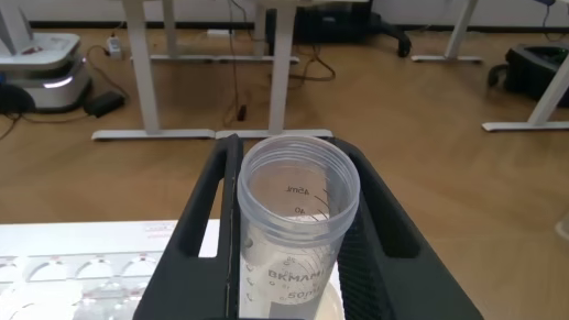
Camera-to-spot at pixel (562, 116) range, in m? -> The spot at pixel (562, 116) sits about 2.27 m away.
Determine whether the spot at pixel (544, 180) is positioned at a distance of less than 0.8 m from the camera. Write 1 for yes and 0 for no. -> 0
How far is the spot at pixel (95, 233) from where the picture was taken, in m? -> The camera is 0.39 m from the spot at pixel (95, 233).
